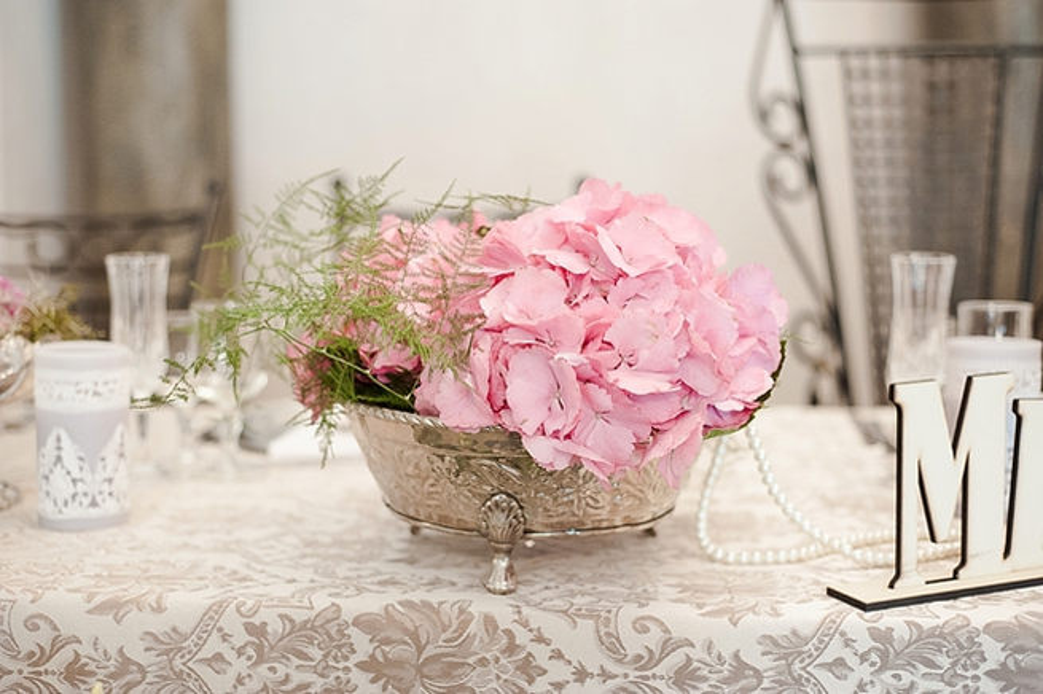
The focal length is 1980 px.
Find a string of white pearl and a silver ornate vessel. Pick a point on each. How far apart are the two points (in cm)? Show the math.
String of white pearl: pixel (798, 518), depth: about 146.7 cm
Silver ornate vessel: pixel (494, 487), depth: about 137.2 cm
Gap across the image: about 22.6 cm
Depth gap = 146.7 - 137.2 = 9.5 cm
Distance = sqrt(gap across the image^2 + depth gap^2) = sqrt(22.6^2 + 9.5^2) = 24.5 cm
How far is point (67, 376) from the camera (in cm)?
148.9
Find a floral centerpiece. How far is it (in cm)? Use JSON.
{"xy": [515, 339], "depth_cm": 129.3}
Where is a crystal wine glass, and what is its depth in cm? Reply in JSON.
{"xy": [140, 327], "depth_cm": 165.0}
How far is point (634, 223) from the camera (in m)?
1.33
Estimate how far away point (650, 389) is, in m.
1.27
